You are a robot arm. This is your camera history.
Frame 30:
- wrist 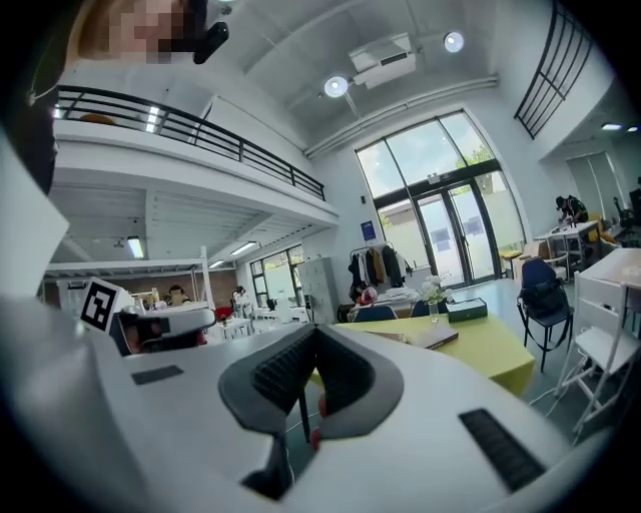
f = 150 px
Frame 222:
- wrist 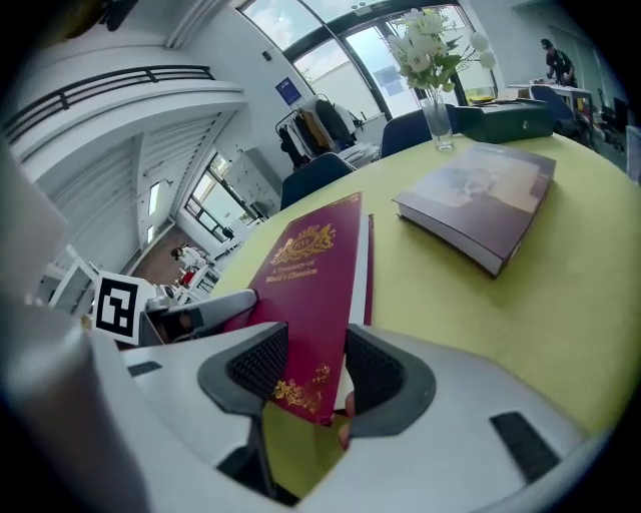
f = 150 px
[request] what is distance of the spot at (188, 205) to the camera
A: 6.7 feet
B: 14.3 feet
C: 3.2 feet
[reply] B
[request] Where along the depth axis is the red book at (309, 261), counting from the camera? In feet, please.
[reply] 0.6 feet
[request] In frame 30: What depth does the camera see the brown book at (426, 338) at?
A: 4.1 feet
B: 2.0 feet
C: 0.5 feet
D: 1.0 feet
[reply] B
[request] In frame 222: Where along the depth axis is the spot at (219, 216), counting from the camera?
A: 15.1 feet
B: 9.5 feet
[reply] A
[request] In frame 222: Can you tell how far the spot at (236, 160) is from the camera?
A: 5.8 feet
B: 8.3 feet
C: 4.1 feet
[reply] B
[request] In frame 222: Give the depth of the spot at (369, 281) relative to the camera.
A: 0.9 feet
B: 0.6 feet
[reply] B
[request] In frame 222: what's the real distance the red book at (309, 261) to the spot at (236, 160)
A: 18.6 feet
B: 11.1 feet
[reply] B
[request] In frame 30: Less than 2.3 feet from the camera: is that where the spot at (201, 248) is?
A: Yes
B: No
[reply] B
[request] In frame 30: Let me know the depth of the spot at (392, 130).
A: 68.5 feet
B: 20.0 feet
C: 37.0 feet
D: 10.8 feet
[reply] D
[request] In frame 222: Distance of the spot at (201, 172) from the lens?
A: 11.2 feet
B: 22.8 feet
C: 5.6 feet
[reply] A
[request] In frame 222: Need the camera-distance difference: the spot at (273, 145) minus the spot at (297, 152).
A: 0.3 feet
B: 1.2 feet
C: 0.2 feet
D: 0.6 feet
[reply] B
